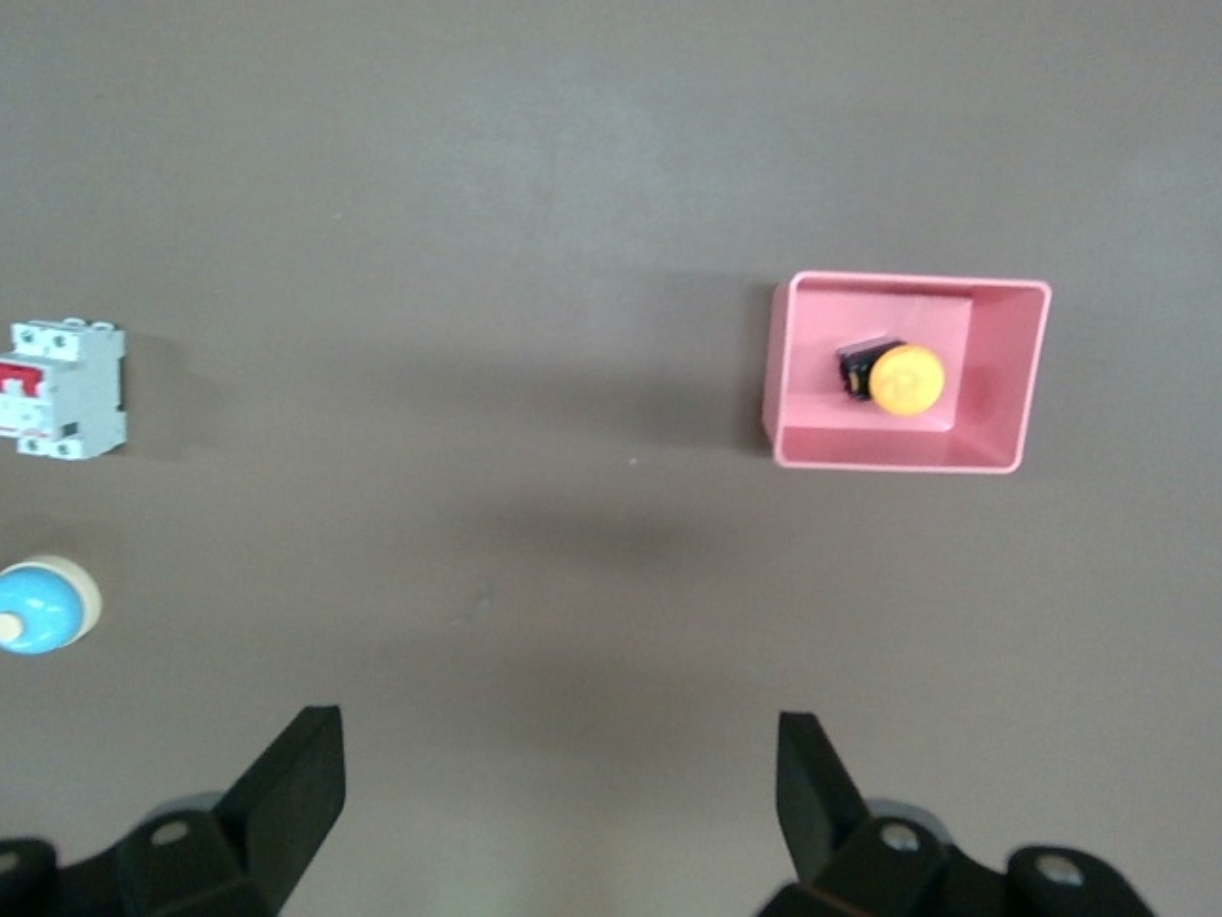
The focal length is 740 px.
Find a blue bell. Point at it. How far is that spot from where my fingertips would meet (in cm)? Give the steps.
Where the fingertips would meet: pixel (567, 730), depth ≈ 16.4 cm
Blue bell: pixel (39, 604), depth ≈ 47.1 cm
Forward = object depth - fingertip depth = 47.1 - 16.4 = 30.7 cm
Right of the fingertips ≈ -36.1 cm
Down from the fingertips ≈ 3.3 cm
Distance = sqrt(forward^2 + right^2 + down^2) = sqrt(30.7^2 + (-36.1)^2 + 3.3^2) = 47.5 cm
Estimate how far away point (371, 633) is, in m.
0.519
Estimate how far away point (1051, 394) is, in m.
0.488
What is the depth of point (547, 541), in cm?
50.5
